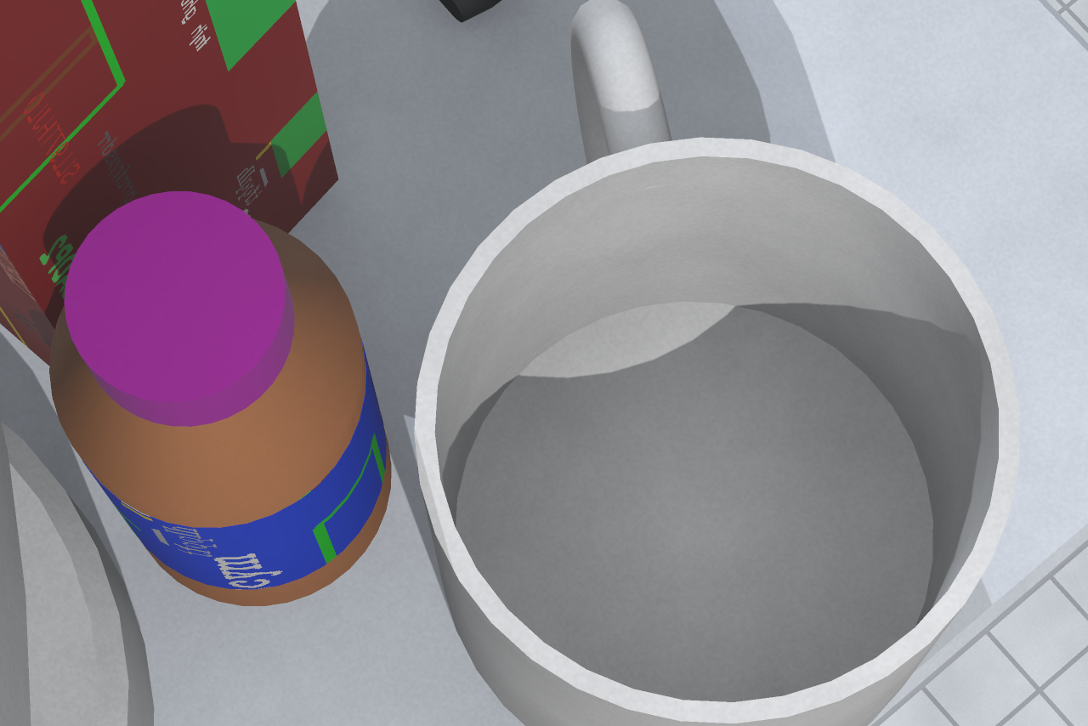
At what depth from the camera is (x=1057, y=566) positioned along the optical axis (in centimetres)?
46.4

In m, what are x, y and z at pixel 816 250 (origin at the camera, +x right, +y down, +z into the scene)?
(0.043, -0.018, 0.426)

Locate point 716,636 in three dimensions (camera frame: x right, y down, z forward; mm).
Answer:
(29, 46, 450)

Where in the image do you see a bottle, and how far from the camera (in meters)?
[222, 398], 0.362 meters

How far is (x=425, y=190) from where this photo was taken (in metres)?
0.477

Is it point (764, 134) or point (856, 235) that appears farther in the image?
point (764, 134)

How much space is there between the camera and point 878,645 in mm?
449

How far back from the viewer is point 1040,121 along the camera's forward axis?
0.479m

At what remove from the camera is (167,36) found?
369 millimetres

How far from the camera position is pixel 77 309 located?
0.362 m

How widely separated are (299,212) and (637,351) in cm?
6.4

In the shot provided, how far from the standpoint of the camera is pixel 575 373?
18.22 inches

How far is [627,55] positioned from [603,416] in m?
0.075

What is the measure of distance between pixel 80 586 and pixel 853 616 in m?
0.129

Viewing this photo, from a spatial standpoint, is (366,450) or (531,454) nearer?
(366,450)

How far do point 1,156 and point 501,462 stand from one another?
13.2cm

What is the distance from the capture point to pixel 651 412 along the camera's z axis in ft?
1.511

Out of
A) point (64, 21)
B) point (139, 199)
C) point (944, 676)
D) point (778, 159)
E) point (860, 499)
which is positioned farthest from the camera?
point (944, 676)
